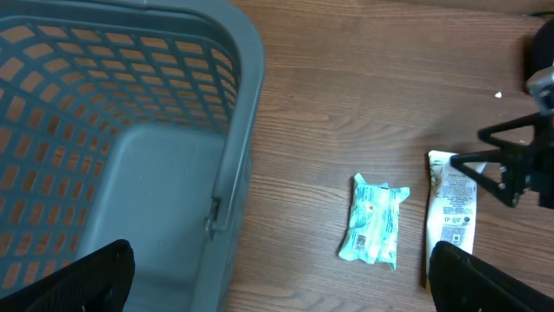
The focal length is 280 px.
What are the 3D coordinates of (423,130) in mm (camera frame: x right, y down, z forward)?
(242, -44, 466)

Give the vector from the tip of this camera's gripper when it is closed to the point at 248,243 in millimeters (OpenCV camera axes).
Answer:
(-46, 101, 341)

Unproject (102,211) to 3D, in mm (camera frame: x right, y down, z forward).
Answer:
(-270, 84, 428)

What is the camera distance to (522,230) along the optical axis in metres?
0.42

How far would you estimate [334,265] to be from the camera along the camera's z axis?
1.381ft

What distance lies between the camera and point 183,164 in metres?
0.45

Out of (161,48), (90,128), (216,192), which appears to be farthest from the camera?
(90,128)

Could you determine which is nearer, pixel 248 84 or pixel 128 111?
pixel 248 84

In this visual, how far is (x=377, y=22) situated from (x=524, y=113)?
294 mm

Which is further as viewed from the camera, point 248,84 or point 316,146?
point 316,146

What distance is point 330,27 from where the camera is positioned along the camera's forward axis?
0.53m

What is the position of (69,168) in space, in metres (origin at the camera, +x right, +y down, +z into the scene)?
(-0.281, 0.016, 0.375)

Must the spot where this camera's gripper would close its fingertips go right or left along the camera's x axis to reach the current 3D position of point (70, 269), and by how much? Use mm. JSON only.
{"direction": "left", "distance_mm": 51}

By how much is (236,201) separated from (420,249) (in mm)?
353

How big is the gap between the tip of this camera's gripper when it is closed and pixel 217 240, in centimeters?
10.7

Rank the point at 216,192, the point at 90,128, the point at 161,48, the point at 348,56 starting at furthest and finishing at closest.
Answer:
the point at 348,56
the point at 90,128
the point at 161,48
the point at 216,192

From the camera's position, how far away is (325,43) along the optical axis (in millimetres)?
519

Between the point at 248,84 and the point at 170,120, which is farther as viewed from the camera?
the point at 170,120

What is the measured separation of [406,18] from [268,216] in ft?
1.45

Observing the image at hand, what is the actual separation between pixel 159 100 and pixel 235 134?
23.7 cm

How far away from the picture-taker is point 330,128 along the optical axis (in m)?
0.48

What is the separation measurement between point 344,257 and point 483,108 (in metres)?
0.34

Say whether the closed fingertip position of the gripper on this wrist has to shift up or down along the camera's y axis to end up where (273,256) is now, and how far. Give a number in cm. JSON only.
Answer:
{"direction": "down", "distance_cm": 11.9}

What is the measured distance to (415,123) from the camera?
0.47 metres

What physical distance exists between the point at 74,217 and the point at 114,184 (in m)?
0.07

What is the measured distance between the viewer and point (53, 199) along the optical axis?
14.07 inches

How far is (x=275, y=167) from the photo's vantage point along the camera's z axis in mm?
464
